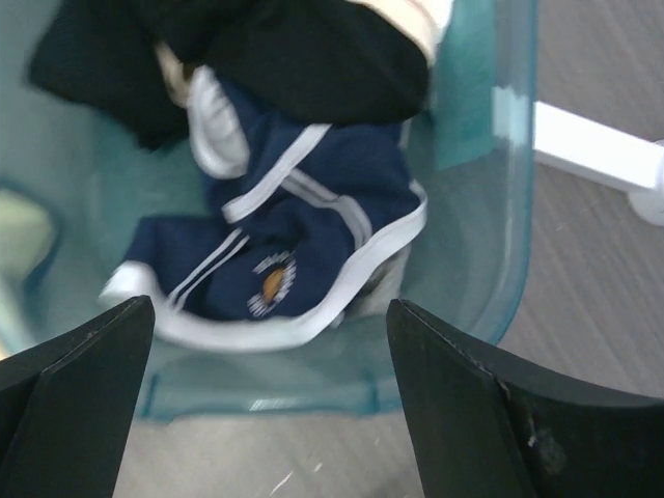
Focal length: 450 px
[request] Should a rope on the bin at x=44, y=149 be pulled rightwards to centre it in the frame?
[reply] yes
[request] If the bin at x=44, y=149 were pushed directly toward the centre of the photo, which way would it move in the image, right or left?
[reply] right
